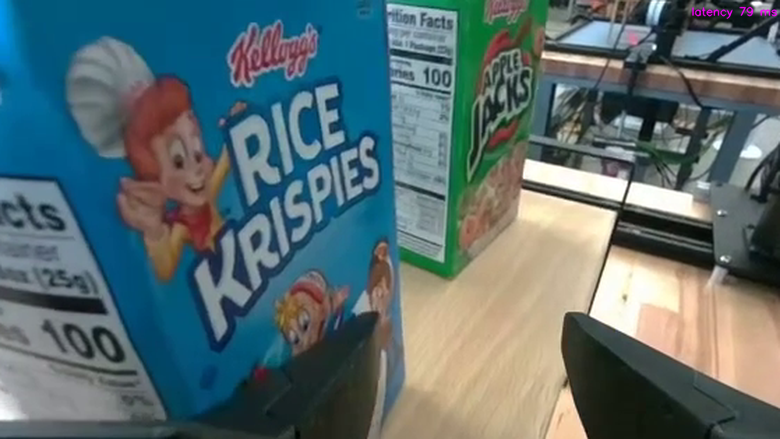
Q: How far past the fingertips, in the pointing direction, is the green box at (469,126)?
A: For the fingertips to be even with the green box at (469,126), the arm must advance 7.4 centimetres.
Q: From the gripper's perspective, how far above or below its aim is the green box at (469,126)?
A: The tool-frame vertical offset from the gripper line to the green box at (469,126) comes out to 4.3 centimetres up.
